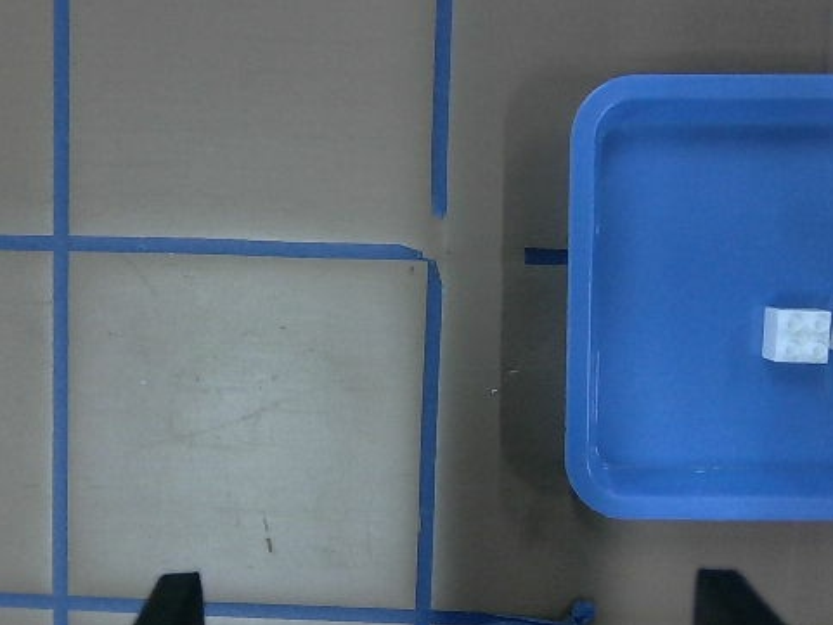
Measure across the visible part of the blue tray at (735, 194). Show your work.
Real size ≈ 26.2 cm
Opposite edges: (753, 77), (753, 518)
Apparent size = 518 - 77 = 441 px
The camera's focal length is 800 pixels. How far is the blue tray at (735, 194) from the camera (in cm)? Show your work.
Depth = focal length × real size / apparent size = 800 × 26.2 / 441 = 47.5 cm
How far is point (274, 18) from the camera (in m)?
0.502
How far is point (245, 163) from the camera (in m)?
0.509
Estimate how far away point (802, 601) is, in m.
0.519
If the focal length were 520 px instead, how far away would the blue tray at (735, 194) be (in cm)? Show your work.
Depth = focal length × real size / apparent size = 520 × 26.2 / 441 = 30.9 cm
